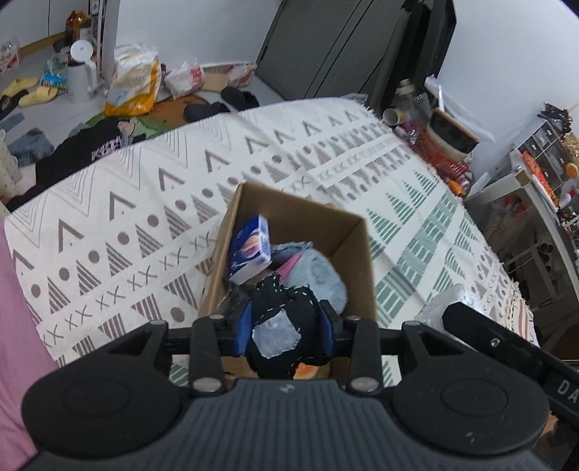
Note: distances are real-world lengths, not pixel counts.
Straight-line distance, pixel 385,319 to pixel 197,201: 30.8 centimetres.
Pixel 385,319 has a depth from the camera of 35.4 centimetres.
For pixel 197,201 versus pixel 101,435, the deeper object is pixel 197,201.
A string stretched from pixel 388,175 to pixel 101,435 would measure 60.2 centimetres.
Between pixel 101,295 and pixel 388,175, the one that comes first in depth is pixel 101,295.
